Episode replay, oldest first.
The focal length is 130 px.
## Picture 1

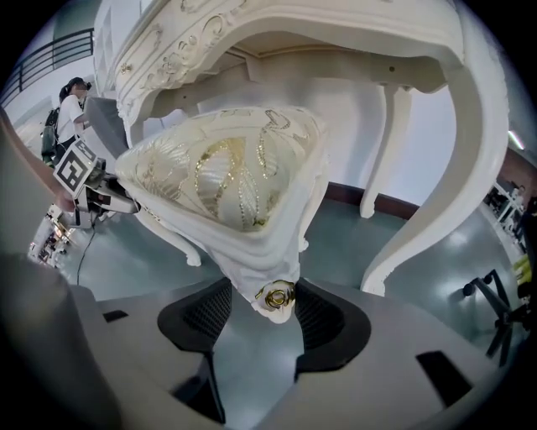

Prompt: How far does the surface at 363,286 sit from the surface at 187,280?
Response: ~58.2 cm

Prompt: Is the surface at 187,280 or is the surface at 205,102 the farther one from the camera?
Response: The surface at 205,102

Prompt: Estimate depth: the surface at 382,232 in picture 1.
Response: ~44.7 cm

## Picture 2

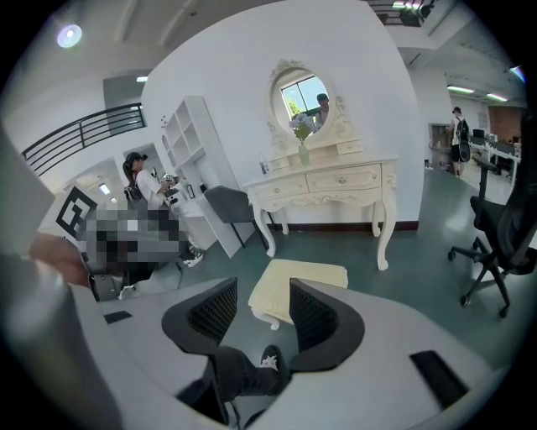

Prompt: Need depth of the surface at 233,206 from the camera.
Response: ~106.2 cm

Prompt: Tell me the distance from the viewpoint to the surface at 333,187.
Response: ~64.3 cm

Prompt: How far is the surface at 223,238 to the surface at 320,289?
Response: ~137.8 cm

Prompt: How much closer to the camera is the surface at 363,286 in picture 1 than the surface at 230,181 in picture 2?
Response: 118.4 cm

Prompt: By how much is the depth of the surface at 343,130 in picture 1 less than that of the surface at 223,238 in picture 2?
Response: 93.1 cm

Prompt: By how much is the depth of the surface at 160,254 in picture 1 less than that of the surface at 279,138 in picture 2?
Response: 51.4 cm

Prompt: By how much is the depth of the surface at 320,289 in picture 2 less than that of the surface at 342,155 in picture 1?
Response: 39.2 cm

